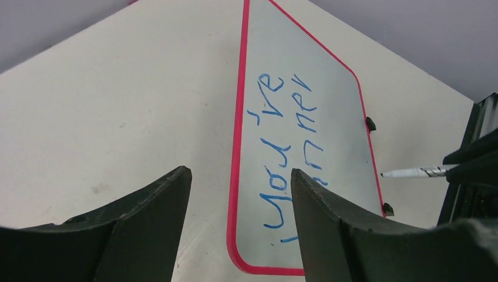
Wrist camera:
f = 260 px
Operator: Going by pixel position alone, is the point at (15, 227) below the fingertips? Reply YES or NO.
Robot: YES
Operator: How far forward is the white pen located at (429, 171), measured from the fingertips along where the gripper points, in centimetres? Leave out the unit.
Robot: 4.2
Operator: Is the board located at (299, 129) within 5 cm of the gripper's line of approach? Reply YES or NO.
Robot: NO
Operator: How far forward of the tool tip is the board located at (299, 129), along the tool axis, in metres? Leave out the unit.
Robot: 0.123
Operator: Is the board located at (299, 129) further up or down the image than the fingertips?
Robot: up
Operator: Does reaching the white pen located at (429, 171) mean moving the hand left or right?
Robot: right
